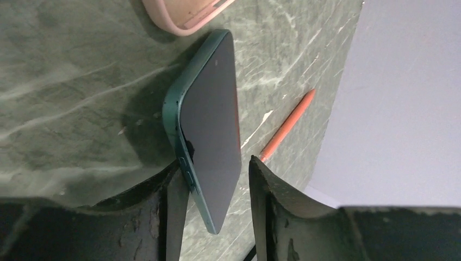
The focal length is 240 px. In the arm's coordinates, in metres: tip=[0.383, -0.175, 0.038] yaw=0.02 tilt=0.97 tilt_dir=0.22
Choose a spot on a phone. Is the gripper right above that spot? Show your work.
Phone: pixel (209, 125)
Spot straight below the gripper: (215, 156)
Error right in the picture ≈ -0.003 m
Error up in the picture ≈ 0.028 m
Picture right, in the arm's axes = (cos(yaw), sin(yaw)) = (cos(0.02), sin(0.02)) = (1.000, 0.020)
Picture up, in the arm's axes = (-sin(yaw), cos(yaw)) = (-0.020, 1.000)
Move = error right × picture right + error up × picture up = -0.003 × (1.000, 0.020) + 0.028 × (-0.020, 1.000) = (-0.004, 0.028) m
New position = tip + move = (0.383, -0.175) + (-0.004, 0.028) = (0.379, -0.147) m
Distance to move = √((-0.004)² + 0.028²) = 0.028 m
Lined up (within 0.02 m)? 0.028 ≥ 0.02, so no
